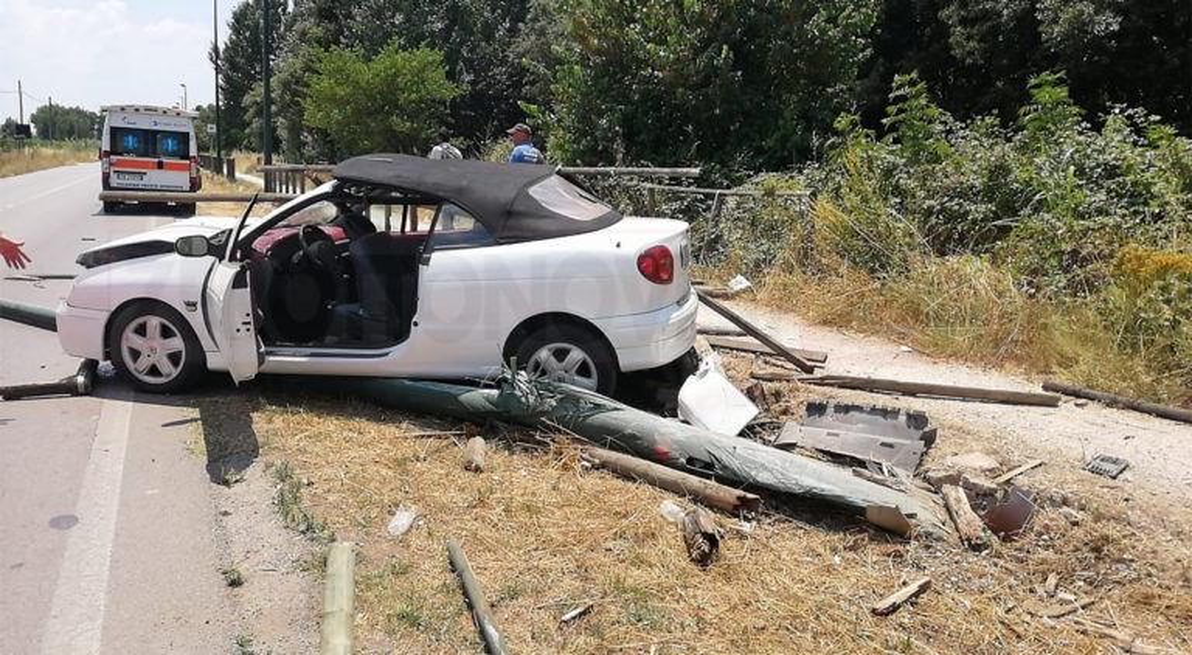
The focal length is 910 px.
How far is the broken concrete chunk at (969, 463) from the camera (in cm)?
504.3
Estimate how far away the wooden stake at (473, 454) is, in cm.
510.0
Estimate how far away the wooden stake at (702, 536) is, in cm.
404.3
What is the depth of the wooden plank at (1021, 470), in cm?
492.6
